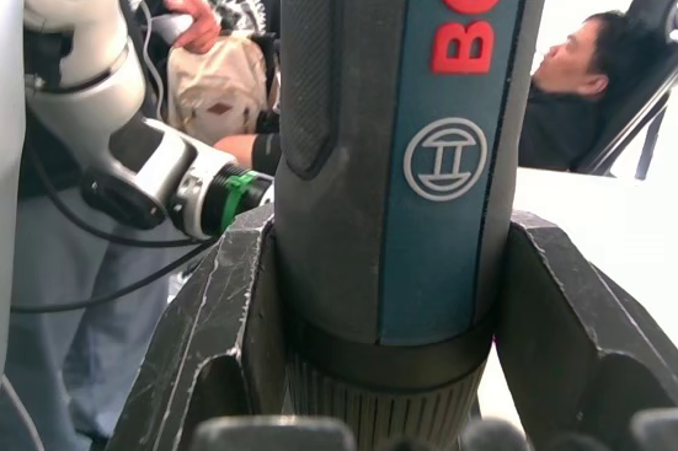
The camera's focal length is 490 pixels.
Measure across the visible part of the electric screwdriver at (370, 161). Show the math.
True size ≈ 3.3 cm
Edge pixels: (283, 158), (515, 166)
Apparent size = √((515 - 283)² + (166 - 158)²) = 232 px
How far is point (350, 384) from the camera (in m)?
0.077
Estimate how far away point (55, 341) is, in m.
0.660
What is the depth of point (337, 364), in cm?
7.6
